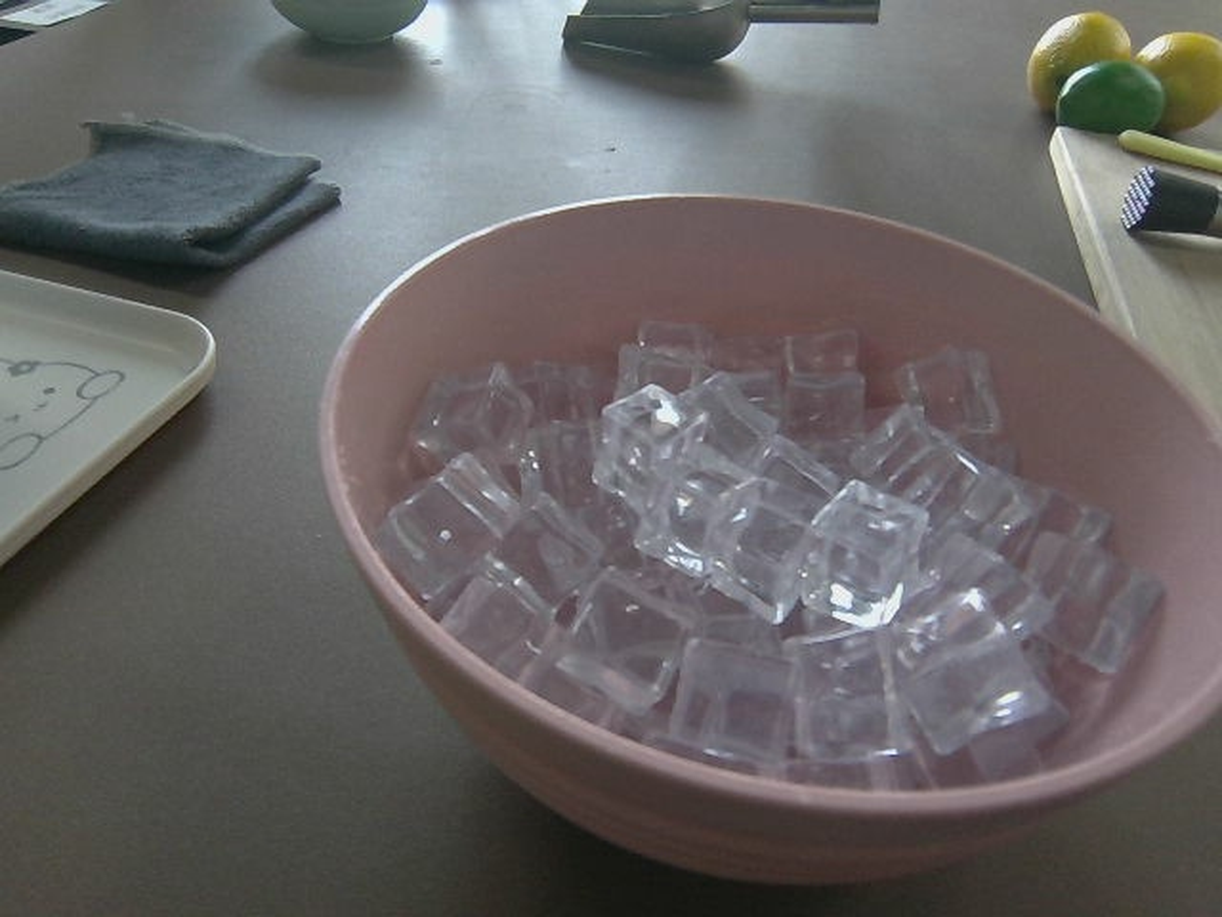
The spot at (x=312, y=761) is 0 in above the work surface.
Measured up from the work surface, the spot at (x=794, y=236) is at 3 in.
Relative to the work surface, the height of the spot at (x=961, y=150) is 0 in.
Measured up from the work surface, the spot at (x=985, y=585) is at 3 in.
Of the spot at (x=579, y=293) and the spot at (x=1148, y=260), the spot at (x=1148, y=260) is lower.
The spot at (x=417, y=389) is 3 in above the work surface.
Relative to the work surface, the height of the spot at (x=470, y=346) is 3 in.
